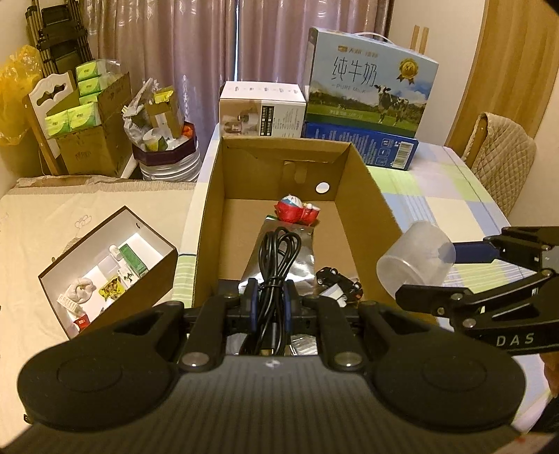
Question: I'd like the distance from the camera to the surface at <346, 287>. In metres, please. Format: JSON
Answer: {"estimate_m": 0.300}

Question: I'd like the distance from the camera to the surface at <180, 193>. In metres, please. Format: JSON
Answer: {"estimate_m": 0.881}

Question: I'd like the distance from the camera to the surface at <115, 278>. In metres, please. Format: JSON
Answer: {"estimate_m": 0.612}

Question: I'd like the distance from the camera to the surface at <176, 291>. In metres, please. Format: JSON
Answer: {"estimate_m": 0.332}

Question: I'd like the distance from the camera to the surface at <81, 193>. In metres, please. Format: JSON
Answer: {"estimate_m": 0.851}

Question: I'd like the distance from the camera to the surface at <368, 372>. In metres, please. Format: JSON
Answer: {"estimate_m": 0.055}

